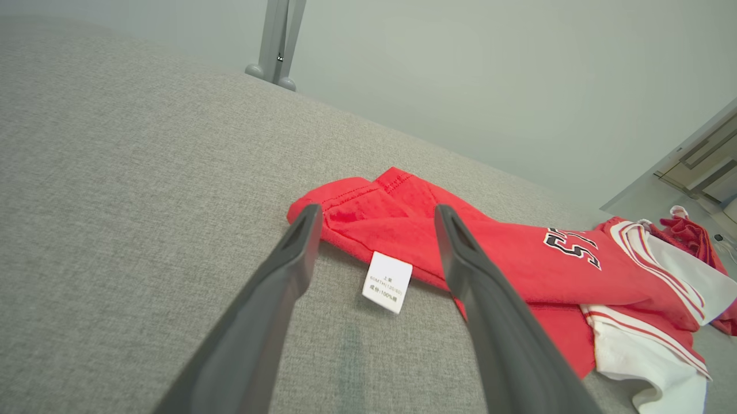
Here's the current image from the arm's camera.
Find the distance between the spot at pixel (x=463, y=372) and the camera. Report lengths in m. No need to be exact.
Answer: 0.15m.
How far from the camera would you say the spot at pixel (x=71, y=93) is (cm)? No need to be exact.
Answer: 19cm.
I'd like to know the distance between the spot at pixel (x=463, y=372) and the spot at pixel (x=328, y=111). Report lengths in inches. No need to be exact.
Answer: 11in.
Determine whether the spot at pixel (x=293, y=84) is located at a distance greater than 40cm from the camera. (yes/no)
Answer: Yes.
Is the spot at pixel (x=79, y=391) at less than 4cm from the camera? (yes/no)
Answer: No.
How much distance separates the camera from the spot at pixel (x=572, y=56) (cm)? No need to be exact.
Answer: 53cm.
